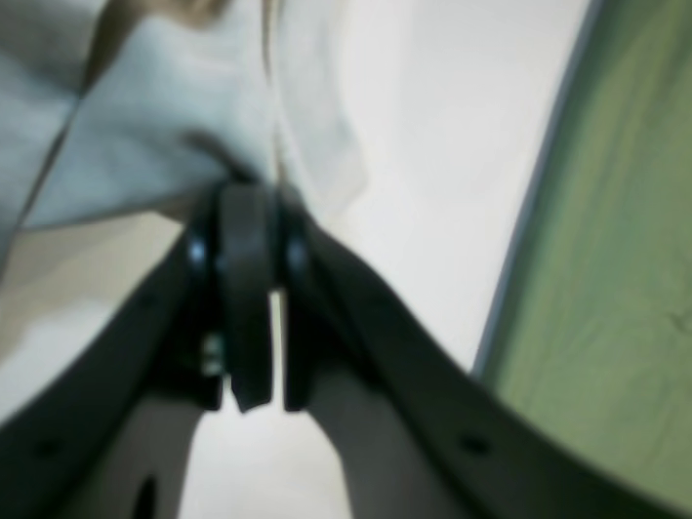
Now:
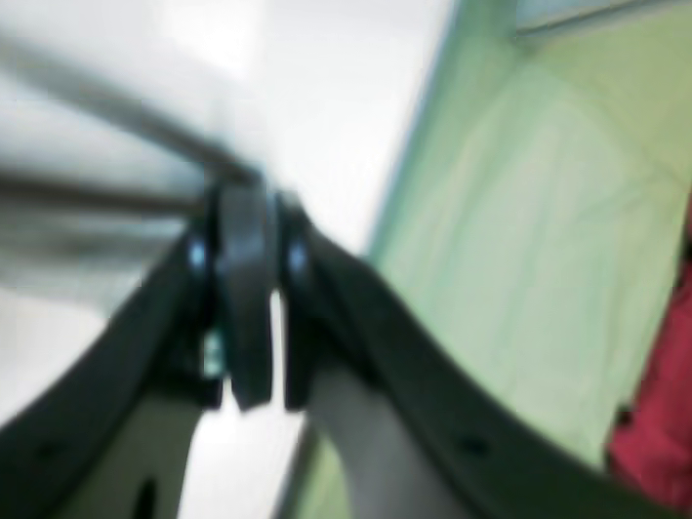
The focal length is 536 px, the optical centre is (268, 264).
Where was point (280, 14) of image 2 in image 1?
out of view
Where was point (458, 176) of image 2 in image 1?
[663, 17]
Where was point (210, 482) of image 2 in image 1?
hidden
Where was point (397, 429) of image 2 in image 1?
on the gripper
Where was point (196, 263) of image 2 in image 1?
on the gripper
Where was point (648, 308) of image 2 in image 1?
out of view
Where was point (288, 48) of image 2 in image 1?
out of view
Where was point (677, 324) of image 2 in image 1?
out of view
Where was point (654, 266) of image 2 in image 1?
out of view
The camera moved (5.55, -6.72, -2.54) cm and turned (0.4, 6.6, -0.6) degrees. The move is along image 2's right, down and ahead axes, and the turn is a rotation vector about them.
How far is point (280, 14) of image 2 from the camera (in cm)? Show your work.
Same point in image 1: out of view, so can't triangulate
Depth by eye: about 24.8 cm
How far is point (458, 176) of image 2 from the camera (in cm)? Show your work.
Same point in image 1: (663, 17)
Lens distortion: small
Without the rotation = (663, 17) rotated by (-0.4, -6.6, 0.6) degrees = (576, 43)
Disparity in y = 43 - 176 = -133 px
Pixels from centre = 43 - 264 = -221 px
Depth = (focal length * move down - pixels from centre * move ahead) / disparity = (536 * (-6.72) - (-221) * (-2.54)) / (-133) = (-3601.92 - 561.34) / (-133) = -4163.26 / (-133) = 31.3 cm
